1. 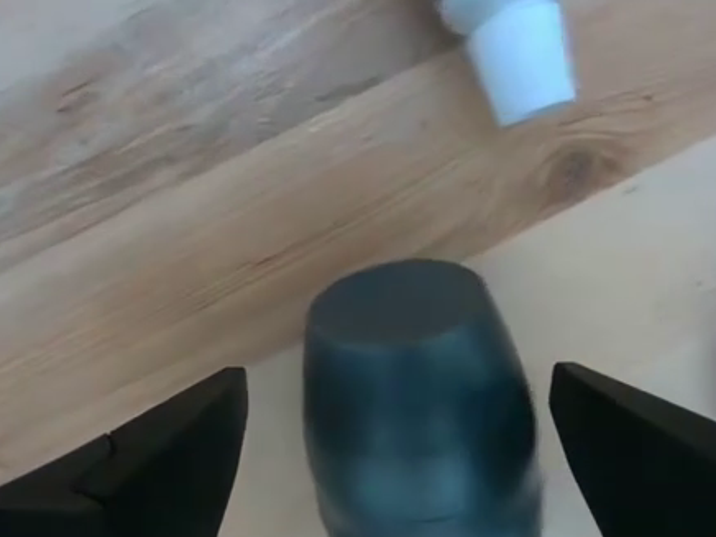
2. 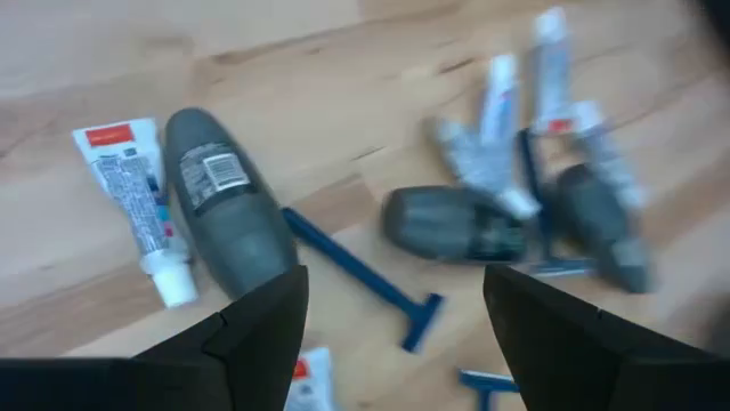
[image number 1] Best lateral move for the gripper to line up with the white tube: right.
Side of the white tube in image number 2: left.
